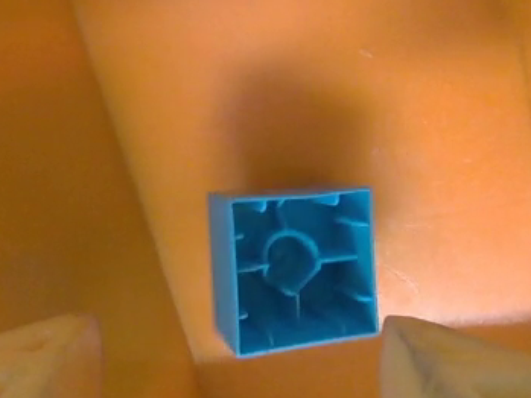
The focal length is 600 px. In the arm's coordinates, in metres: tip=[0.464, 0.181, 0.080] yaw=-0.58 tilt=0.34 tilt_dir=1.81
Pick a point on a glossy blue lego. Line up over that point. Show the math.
Glossy blue lego: pixel (291, 251)
Going straight down, the gripper lands at: (284, 246)
Offset right in the image: about 0.001 m
Offset up in the image: about -0.002 m
Image right, in the arm's axes = (cos(yaw), sin(yaw)) = (cos(-0.58), sin(-0.58)) = (0.836, -0.548)
Image up, in the arm's axes = (-sin(yaw), cos(yaw)) = (0.548, 0.836)
Move = offset right * image right + offset up * image up = 0.001 * (0.836, -0.548) + (-0.002) * (0.548, 0.836) = (0.000, -0.002) m
Goal = tip + move = (0.464, 0.181) + (0.000, -0.002) = (0.464, 0.179) m
Length of the move = sqrt(0.000^2 + (-0.002)^2) = 0.002 m
Already lined up (within 0.02 m)? 0.002 < 0.02, so yes
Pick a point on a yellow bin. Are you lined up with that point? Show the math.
Yellow bin: pixel (64, 2)
Going straight down, the gripper lands at: (284, 246)
Offset right in the image: about -0.057 m
Offset up in the image: about 0.051 m
Image right, in the arm's axes = (cos(yaw), sin(yaw)) = (cos(-0.58), sin(-0.58)) = (0.836, -0.548)
Image up, in the arm's axes = (-sin(yaw), cos(yaw)) = (0.548, 0.836)
Move = offset right * image right + offset up * image up = -0.057 * (0.836, -0.548) + 0.051 * (0.548, 0.836) = (-0.020, 0.074) m
Goal = tip + move = (0.464, 0.181) + (-0.020, 0.074) = (0.444, 0.255) m
Length of the move = sqrt((-0.020)^2 + 0.074^2) = 0.077 m
Lined up (within 0.02 m)? 0.077 >= 0.02, so no
